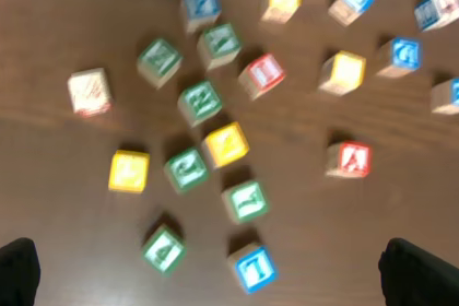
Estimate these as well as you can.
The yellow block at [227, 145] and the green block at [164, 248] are 10.7 cm apart.
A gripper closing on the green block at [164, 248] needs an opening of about 3.3 cm.
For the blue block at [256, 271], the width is 3.2 cm.
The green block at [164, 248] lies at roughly 30.7 cm from the camera.
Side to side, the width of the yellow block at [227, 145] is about 3.6 cm.
